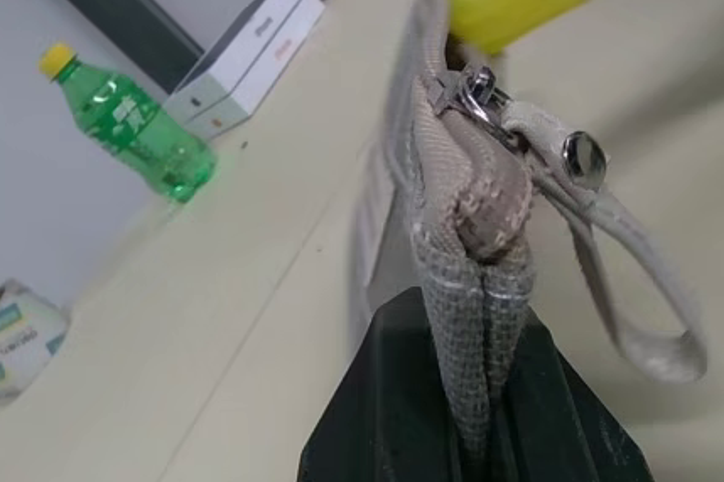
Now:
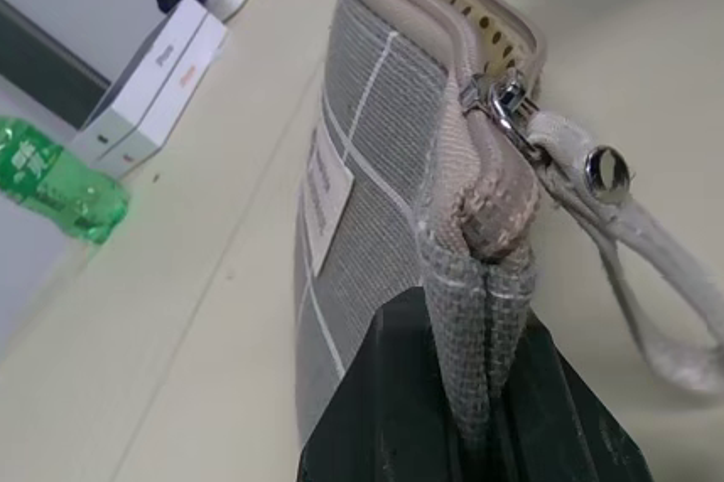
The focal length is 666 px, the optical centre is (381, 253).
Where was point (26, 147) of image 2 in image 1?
[127, 102]
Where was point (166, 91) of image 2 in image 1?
[261, 62]
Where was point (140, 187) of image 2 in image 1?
[227, 152]
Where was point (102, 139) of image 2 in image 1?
[195, 101]
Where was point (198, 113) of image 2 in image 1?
[290, 87]
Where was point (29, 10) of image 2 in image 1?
out of view
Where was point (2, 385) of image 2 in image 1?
[78, 326]
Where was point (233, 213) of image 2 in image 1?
[323, 187]
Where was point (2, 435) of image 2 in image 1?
[76, 372]
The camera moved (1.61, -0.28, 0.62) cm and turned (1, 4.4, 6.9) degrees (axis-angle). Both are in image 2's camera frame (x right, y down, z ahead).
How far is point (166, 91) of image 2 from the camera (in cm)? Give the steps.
Same point in image 1: (261, 62)
Lens distortion: small
Without the rotation = (261, 62) rotated by (-1, -4.4, -6.9) degrees = (186, 90)
Shift in x = 186 - 166 = 20 px
Pixels from centre = 186 - 381 = -195 px
Depth = (focal length * move right - pixels from centre * move ahead) / shift = (666 * 1.61 - (-195) * 0.62) / 20 = (1072.26 - (-120.9)) / 20 = 1193.16 / 20 = 59.7 cm
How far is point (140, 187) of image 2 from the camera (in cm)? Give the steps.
Same point in image 1: (227, 152)
Lens distortion: small
Without the rotation = (227, 152) rotated by (-1, -4.4, -6.9) degrees = (162, 184)
Shift in x = 162 - 140 = 22 px
Pixels from centre = 162 - 381 = -219 px
Depth = (focal length * move right - pixels from centre * move ahead) / shift = (666 * 1.61 - (-219) * 0.62) / 22 = (1072.26 - (-135.78)) / 22 = 1208.04 / 22 = 54.9 cm
